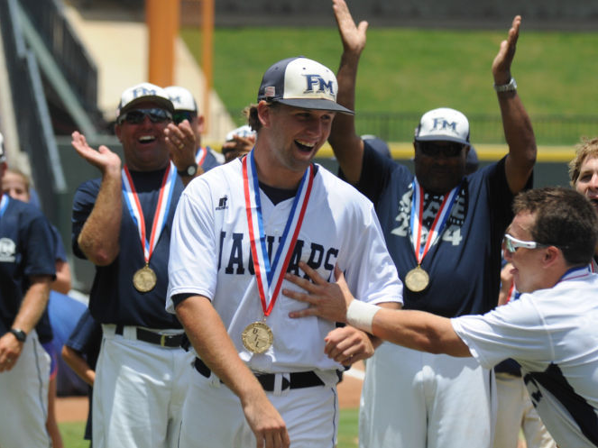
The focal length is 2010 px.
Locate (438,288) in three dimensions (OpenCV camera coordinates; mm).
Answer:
(798, 371, 11474)

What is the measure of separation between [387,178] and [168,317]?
1.80 metres

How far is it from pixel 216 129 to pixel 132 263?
3279cm

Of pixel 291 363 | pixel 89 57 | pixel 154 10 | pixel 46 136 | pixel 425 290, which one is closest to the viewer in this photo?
pixel 291 363

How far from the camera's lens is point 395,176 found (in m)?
12.5

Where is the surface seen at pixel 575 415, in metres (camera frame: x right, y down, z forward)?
(1.18, 0.81, 8.56)

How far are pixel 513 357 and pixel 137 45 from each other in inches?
2461

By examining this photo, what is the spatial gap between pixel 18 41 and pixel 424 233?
813 inches

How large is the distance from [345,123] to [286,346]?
10.2ft

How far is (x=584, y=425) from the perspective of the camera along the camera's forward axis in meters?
8.53

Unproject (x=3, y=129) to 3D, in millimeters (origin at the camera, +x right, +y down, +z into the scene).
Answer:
(-4511, -1444, 30672)

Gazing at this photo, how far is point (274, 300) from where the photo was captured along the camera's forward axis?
8.81 meters

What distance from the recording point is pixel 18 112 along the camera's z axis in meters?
31.0

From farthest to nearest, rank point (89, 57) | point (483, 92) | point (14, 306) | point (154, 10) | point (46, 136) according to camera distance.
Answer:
point (483, 92), point (89, 57), point (154, 10), point (46, 136), point (14, 306)

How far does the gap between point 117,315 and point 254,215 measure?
2.82 meters

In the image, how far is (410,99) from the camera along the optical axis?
7849 centimetres

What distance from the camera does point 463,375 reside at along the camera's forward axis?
37.3 ft

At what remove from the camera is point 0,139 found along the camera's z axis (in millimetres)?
14476

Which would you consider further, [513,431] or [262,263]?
[513,431]

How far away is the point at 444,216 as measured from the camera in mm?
11911

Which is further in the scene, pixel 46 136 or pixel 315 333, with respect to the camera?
pixel 46 136

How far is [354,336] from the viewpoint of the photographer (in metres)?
8.63

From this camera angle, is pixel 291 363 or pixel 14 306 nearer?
pixel 291 363
